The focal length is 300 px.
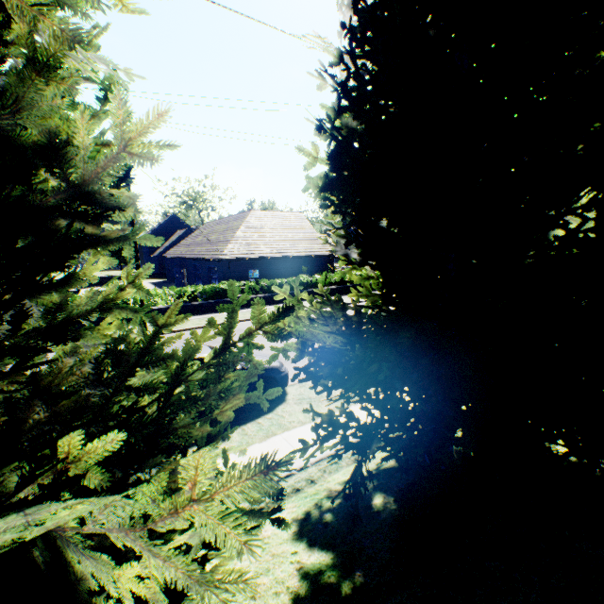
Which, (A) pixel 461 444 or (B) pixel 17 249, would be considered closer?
(B) pixel 17 249

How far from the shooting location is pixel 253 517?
7.57ft

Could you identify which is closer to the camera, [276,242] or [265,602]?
[265,602]

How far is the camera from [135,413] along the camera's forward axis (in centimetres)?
157

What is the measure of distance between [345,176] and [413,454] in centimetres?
351

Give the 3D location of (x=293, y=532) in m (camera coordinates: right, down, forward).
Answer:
(-0.11, 3.21, 4.20)

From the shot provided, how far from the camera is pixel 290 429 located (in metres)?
6.79

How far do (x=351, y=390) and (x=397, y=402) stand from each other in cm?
52

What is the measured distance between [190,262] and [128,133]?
32.2m

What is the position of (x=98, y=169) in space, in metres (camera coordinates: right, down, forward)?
(-0.90, -0.59, 1.34)

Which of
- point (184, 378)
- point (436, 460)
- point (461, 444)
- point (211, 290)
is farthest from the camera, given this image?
point (211, 290)

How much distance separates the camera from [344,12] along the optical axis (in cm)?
475

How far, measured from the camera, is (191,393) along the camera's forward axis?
166 centimetres

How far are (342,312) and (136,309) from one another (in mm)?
2925

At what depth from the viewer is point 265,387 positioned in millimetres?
8008

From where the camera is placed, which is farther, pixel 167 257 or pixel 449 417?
pixel 167 257

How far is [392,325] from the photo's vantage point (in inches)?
121

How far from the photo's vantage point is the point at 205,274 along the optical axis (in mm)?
27141

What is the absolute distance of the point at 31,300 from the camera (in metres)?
1.75

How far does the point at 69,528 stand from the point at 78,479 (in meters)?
0.27

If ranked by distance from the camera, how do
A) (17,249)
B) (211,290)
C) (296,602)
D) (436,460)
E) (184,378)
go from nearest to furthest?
(184,378), (17,249), (296,602), (436,460), (211,290)

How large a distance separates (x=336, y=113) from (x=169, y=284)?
3808 centimetres

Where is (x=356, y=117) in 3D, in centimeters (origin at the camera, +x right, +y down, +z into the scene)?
(71, -243, 398)
